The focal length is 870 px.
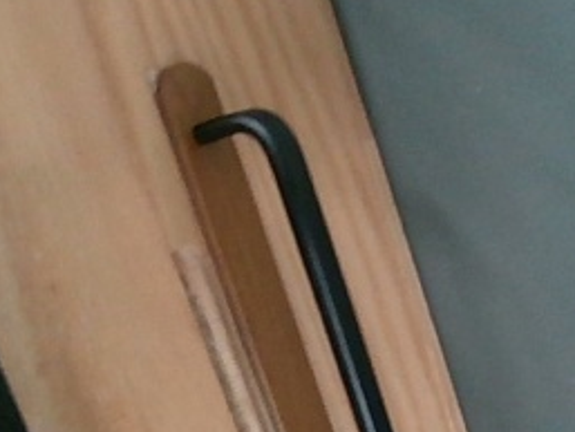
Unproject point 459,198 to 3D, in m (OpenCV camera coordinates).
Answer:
(0.080, -0.007, 0.404)

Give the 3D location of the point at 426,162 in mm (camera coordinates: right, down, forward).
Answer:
(65, -24, 409)

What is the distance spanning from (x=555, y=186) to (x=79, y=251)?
0.732ft

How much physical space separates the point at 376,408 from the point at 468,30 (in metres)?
0.176

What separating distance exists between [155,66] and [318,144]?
9.8 centimetres

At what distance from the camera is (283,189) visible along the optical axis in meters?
0.293

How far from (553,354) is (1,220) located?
272 millimetres

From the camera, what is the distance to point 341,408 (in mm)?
330

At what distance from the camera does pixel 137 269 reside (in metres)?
0.261

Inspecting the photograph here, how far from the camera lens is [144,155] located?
0.279 meters

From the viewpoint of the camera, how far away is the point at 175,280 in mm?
274

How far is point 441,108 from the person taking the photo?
398mm

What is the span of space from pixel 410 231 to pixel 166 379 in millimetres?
194

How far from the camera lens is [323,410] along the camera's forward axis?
1.053ft

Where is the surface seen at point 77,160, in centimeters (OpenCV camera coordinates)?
(-6.0, -1.6, 25.3)

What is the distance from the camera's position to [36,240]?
23.1cm

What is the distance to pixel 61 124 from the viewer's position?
251 mm
